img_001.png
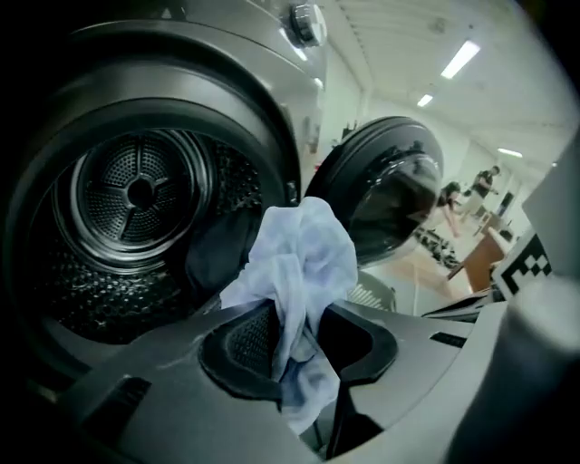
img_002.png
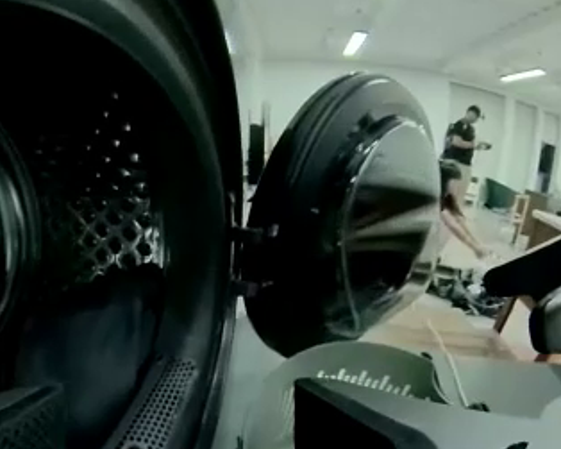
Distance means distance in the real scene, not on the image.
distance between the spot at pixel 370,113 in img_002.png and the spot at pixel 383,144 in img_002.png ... 0.039 m.
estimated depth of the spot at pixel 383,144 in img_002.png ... 0.348 m.
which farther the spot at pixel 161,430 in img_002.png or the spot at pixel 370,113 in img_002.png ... The spot at pixel 370,113 in img_002.png.
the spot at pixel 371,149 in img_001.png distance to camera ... 0.181 m.
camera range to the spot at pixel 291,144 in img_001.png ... 0.174 m.
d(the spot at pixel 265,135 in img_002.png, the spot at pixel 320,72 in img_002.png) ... 3.362 m.
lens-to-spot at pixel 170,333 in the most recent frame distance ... 0.285 m.
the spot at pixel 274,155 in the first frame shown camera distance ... 0.167 m.
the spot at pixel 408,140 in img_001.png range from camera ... 0.173 m.
